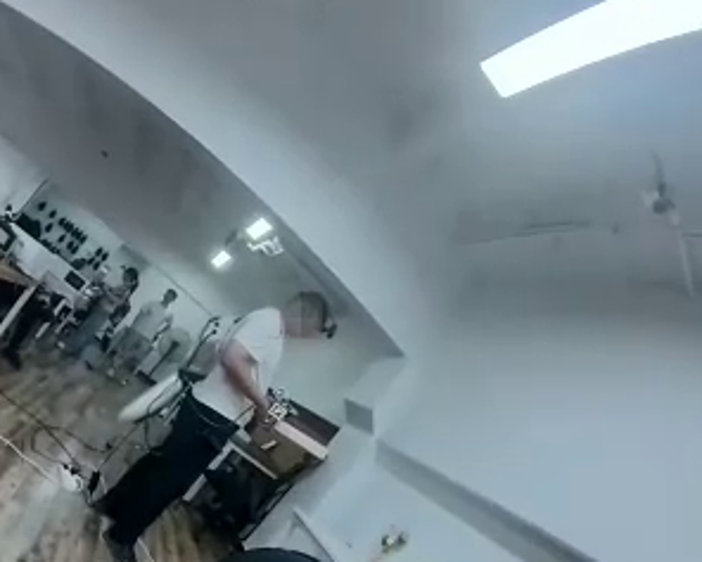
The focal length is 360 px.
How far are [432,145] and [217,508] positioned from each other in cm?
350.0

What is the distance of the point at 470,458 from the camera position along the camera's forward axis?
2171 millimetres

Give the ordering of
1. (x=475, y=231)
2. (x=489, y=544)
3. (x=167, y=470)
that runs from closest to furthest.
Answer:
1. (x=167, y=470)
2. (x=489, y=544)
3. (x=475, y=231)

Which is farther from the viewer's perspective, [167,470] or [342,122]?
[342,122]

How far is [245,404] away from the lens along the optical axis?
1.726m

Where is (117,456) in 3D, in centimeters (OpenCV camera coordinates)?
(-193.7, 142.0, 231.7)

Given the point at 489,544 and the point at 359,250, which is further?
the point at 359,250

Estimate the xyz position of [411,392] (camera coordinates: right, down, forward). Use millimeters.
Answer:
(531, 893, 2985)

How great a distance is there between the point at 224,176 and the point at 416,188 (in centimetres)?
157.8

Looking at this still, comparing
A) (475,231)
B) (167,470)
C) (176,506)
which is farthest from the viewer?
(475,231)

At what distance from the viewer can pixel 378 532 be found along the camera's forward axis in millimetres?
2117

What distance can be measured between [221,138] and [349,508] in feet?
9.324

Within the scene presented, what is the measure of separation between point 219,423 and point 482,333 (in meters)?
2.256

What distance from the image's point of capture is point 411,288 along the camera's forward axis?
3168mm

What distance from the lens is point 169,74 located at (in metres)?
2.265

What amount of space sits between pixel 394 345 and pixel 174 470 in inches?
80.74

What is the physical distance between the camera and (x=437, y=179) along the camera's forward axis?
3.236 metres

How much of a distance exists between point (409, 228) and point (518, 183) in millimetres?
897

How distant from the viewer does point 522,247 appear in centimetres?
301.5

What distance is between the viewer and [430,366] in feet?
10.155

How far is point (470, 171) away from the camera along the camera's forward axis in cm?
298.0

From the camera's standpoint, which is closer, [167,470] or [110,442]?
[167,470]

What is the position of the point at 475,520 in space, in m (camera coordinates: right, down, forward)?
(0.836, 1.331, 1.878)
